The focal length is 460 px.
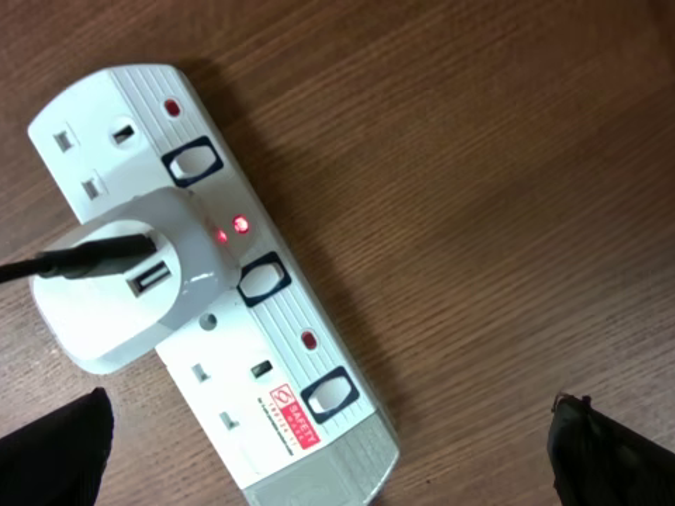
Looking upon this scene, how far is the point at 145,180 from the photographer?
7.03 inches

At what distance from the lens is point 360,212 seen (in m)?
0.200

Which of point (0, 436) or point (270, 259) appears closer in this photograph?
point (270, 259)

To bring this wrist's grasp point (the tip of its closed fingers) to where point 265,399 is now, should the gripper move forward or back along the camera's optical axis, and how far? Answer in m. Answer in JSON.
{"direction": "forward", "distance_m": 0.087}

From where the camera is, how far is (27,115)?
20.7 cm

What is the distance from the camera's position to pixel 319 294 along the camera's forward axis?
20.3cm

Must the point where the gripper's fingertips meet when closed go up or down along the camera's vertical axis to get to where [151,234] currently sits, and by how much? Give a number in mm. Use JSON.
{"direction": "up", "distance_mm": 41}

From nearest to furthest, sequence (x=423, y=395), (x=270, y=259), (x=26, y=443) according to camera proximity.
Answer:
1. (x=26, y=443)
2. (x=270, y=259)
3. (x=423, y=395)

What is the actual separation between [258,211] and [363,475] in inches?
4.55

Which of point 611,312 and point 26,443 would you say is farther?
point 611,312

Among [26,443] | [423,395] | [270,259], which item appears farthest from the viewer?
[423,395]

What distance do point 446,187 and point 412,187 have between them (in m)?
0.014

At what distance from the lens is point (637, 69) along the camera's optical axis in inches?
7.44

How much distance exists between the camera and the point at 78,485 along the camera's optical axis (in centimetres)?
8.3

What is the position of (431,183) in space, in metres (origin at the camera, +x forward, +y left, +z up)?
(0.197, -0.040, 0.030)

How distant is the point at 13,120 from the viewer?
0.207 metres

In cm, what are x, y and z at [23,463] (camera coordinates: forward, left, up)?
(6.8, 4.7, -3.2)

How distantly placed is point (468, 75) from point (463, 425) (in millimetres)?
153

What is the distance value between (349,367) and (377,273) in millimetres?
43

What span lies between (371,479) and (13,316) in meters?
0.182

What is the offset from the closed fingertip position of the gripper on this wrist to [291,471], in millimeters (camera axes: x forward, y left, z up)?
(89, 17, -54)

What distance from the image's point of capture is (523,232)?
0.644 ft

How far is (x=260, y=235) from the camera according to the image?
0.184 meters

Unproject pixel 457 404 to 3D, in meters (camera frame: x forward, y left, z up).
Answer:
(0.203, -0.053, -0.067)

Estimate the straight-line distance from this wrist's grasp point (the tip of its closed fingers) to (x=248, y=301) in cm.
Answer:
9.3

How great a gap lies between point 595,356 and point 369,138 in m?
0.136
